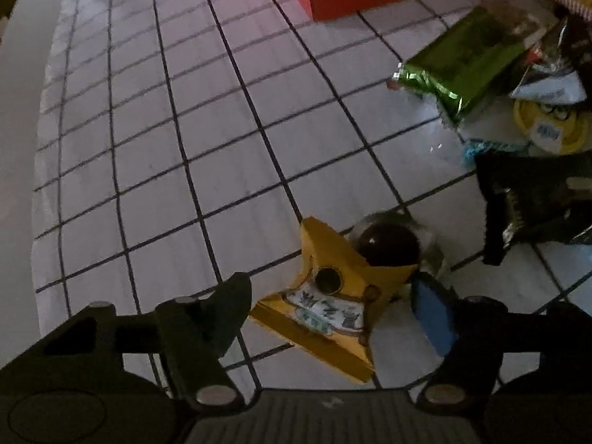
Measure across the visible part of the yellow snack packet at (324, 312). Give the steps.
Physical span: about 4.6 cm
Opposite edges: (307, 351), (354, 249)
Span in pixels = sqrt((354 - 307)^2 + (351 - 249)^2) = 112 px
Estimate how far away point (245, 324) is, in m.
0.166
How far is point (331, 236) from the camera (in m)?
0.160
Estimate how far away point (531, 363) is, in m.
0.141
